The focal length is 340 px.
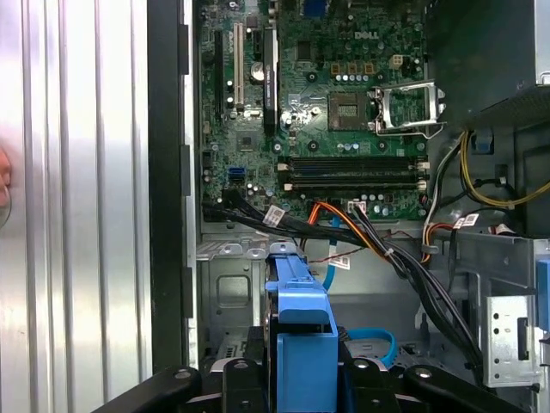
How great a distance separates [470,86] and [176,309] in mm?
308

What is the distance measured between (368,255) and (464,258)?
0.104 meters

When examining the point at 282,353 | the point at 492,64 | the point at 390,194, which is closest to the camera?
the point at 282,353

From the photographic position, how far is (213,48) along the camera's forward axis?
36.4cm

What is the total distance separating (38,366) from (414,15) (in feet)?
1.873

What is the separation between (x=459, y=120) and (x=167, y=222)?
283 mm

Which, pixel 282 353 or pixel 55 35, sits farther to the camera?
pixel 55 35

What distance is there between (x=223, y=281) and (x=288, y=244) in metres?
0.174

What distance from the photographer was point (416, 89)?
1.216ft

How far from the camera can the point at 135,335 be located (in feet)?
1.246

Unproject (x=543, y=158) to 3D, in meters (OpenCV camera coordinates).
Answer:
(0.278, -0.053, 0.346)

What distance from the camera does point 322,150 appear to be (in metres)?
0.368

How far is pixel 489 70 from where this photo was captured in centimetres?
27.7

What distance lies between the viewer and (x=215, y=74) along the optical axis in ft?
1.182

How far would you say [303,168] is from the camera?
35.8 cm

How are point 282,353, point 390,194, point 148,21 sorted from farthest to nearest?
point 390,194, point 148,21, point 282,353

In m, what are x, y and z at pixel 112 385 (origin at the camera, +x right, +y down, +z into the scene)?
(-0.181, 0.197, 0.379)

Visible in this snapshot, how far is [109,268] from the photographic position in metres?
0.379

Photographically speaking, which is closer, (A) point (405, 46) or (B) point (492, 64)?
(B) point (492, 64)

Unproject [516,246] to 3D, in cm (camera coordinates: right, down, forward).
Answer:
(17.6, 2.6, 24.4)

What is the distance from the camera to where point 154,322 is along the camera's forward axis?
0.675 ft
